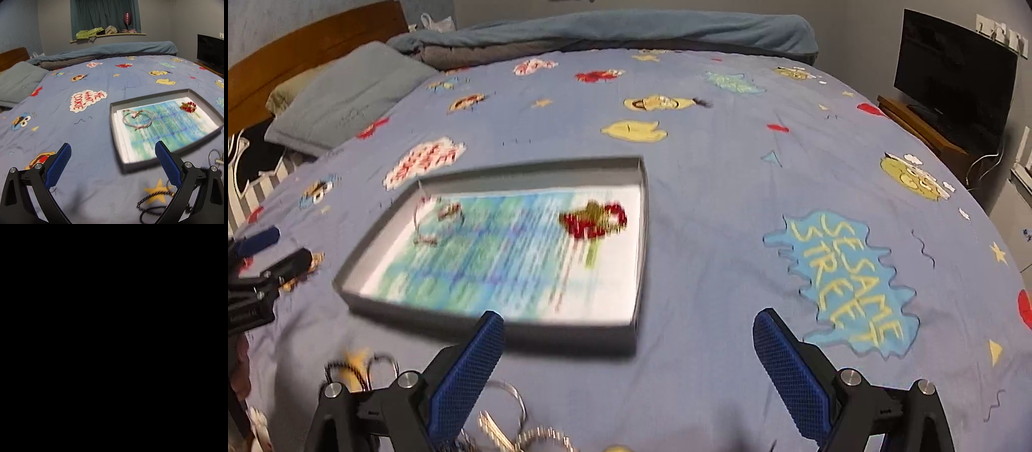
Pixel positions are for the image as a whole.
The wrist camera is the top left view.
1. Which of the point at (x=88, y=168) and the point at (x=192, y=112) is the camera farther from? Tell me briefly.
It's the point at (x=192, y=112).
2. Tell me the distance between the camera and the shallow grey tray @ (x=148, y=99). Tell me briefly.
About 31.1 cm from the camera.
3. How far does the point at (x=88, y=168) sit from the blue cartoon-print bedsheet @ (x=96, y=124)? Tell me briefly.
Around 12.8 cm.
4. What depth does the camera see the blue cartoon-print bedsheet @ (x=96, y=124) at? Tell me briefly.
28.8 cm.
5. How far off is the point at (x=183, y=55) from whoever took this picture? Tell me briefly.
Roughly 155.0 cm from the viewpoint.
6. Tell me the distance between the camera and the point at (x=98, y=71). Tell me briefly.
69.0 cm, roughly.
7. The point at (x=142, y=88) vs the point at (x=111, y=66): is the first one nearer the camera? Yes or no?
Yes.
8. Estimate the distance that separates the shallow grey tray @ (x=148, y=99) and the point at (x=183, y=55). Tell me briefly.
Estimated: 212.3 cm.
